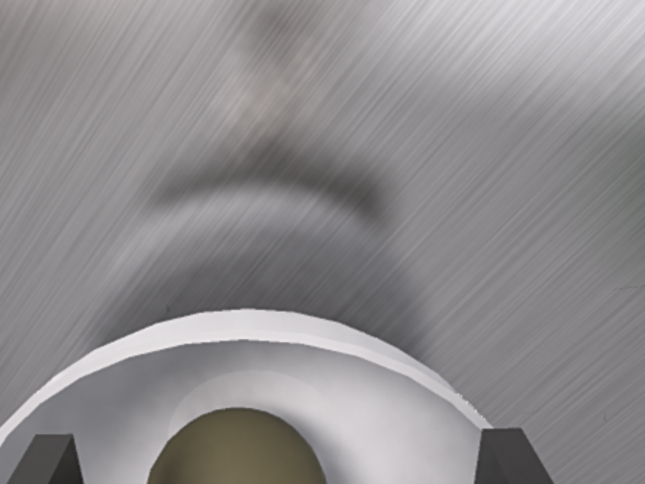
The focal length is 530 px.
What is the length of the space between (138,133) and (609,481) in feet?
0.821

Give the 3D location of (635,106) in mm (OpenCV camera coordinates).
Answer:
(103, -45, 185)

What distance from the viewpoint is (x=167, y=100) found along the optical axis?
169mm

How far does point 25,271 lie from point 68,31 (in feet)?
0.290

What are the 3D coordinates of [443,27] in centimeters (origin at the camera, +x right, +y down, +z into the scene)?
(3.8, -6.8, 16.9)

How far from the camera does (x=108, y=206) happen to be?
0.593 feet

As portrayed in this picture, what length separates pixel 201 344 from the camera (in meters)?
0.192

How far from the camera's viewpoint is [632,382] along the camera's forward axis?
23.0 cm

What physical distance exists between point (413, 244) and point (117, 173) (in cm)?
10.9

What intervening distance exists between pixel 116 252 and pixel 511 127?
0.477 ft

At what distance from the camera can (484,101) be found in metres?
0.180

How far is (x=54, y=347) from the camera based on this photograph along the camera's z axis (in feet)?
0.657

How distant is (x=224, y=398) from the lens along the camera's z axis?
0.211m

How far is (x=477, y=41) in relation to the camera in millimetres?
172
